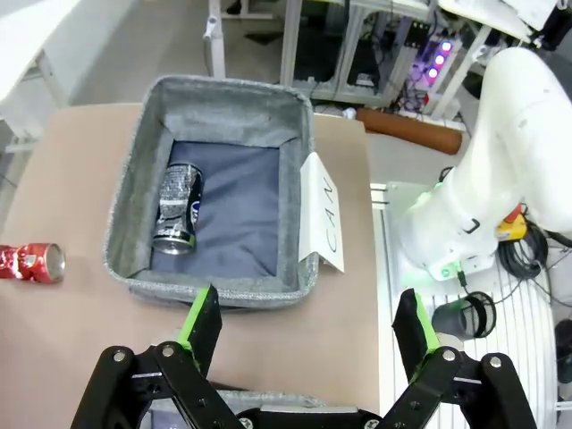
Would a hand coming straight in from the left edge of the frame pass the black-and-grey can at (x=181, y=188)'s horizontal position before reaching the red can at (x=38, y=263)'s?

no

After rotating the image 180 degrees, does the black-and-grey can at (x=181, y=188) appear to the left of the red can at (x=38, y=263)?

yes

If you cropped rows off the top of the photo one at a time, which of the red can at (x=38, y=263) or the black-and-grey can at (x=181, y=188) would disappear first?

the black-and-grey can

